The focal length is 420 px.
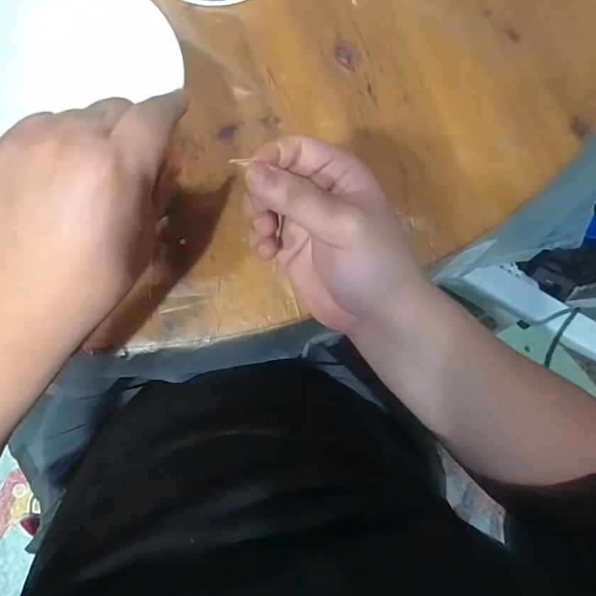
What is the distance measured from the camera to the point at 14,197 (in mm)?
180

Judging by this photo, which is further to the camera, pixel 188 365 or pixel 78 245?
pixel 188 365

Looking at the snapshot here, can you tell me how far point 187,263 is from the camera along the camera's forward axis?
37.3 cm

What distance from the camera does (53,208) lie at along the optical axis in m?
0.176

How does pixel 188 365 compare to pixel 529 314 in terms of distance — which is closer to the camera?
pixel 188 365

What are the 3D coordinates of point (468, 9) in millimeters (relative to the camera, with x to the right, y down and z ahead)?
(173, -299, 445)

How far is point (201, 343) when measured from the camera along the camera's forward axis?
369mm

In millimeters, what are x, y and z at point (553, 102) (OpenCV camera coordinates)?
(248, -195, 439)

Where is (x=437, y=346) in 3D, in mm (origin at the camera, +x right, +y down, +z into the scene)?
(88, 31, 286)

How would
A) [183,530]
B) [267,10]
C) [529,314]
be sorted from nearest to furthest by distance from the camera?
[183,530] → [267,10] → [529,314]

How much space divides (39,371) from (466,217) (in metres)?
0.374

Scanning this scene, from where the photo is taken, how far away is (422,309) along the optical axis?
0.898 ft

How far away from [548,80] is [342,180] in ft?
1.057

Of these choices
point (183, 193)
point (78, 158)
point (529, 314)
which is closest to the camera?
point (78, 158)

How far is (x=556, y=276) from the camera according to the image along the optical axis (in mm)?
808

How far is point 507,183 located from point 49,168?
1.318 ft

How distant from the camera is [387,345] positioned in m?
0.293

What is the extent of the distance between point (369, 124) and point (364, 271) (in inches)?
9.24

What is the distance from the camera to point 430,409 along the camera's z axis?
1.068 ft

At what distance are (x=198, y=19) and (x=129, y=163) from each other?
1.018ft

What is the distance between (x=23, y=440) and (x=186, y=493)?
0.314m

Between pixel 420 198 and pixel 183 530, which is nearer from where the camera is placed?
pixel 183 530

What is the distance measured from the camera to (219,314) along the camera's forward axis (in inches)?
14.55
